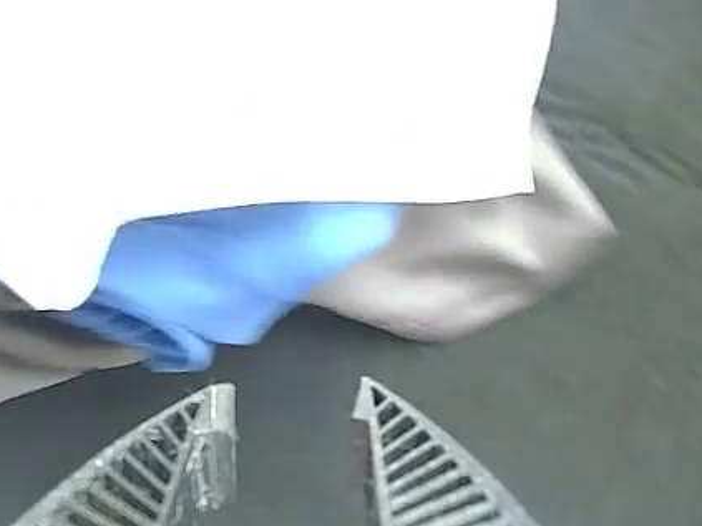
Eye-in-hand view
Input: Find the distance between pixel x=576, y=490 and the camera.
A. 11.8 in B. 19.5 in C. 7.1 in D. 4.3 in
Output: A
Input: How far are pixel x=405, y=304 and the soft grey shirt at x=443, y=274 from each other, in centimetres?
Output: 1.8 cm.
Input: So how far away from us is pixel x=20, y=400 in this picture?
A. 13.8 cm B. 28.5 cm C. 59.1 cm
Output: B
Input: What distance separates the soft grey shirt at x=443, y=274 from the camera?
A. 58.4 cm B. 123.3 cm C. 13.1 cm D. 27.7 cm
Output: D
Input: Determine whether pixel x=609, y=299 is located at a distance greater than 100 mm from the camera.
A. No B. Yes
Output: B
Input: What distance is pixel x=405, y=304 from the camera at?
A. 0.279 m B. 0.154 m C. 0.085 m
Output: A
